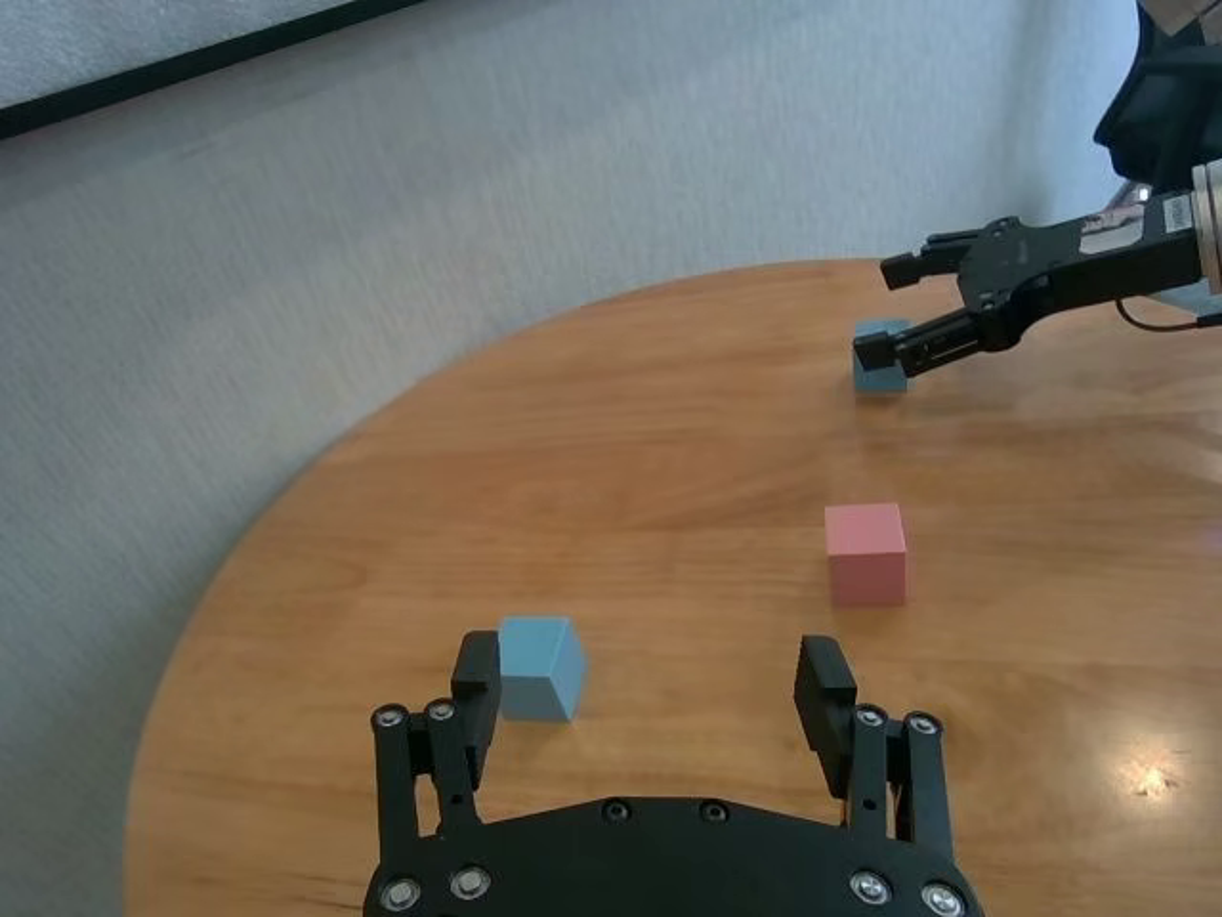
**Question:** Hey, how wide's the pink building block seen at (867, 553)? Roughly is fine.
**Answer:** Looks like 1 in.

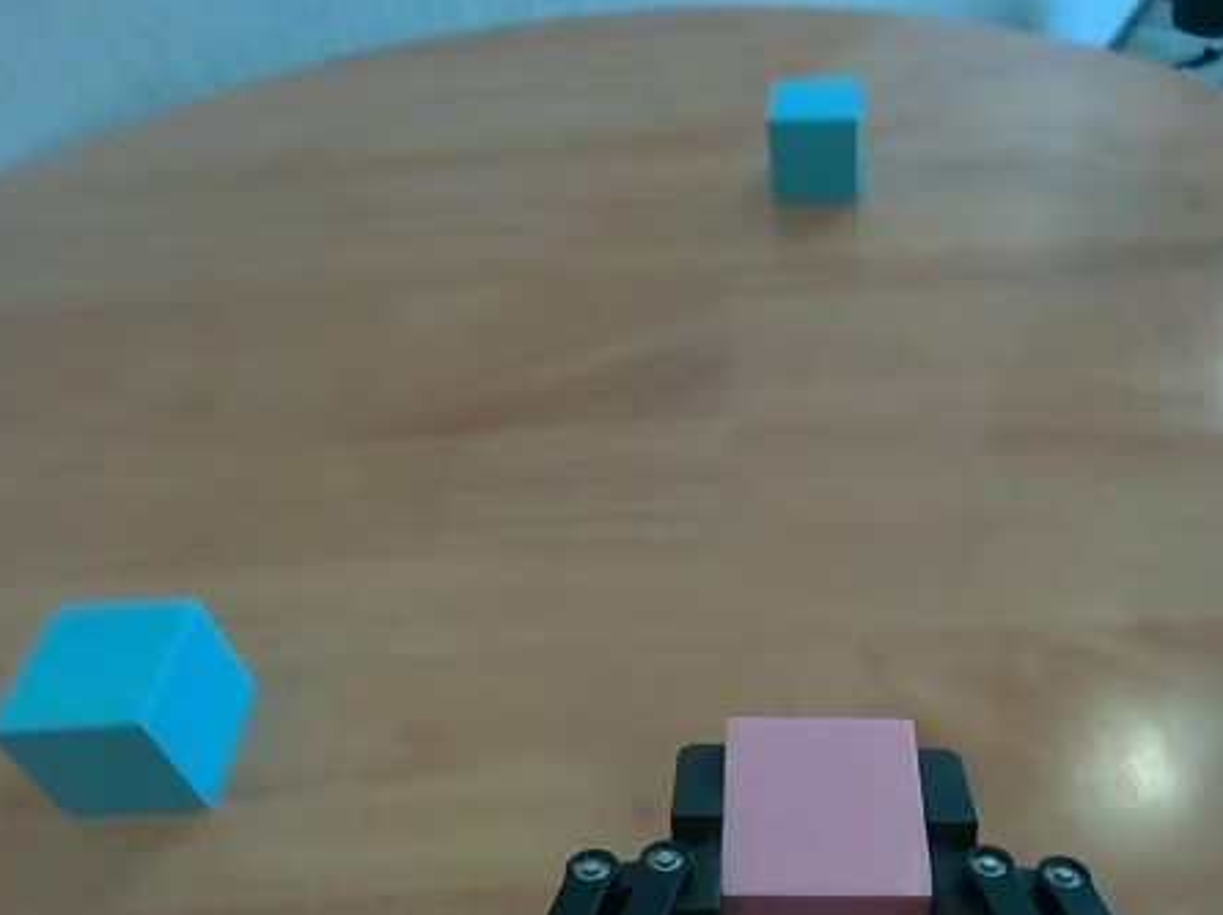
**Question:** Hey, how wide's the blue block seen at (814, 114)? Roughly is fine.
**Answer:** Looks like 1 in.

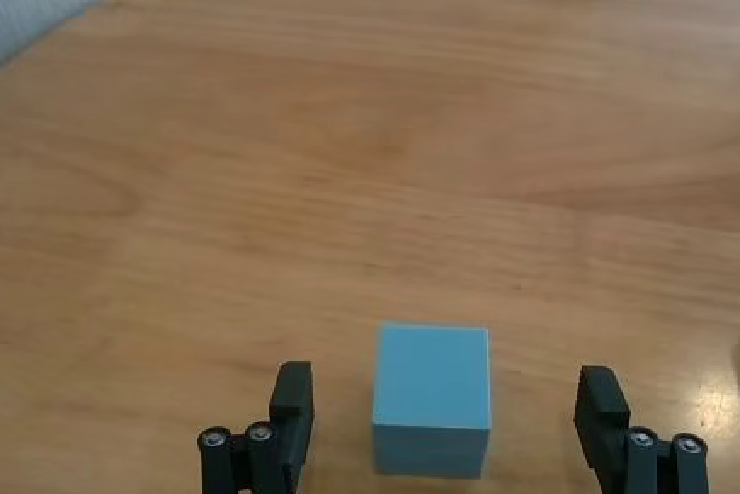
**Question:** Hey, how wide's the small light blue matte cube seen at (432, 382)? Roughly is fine.
**Answer:** Looks like 1 in.

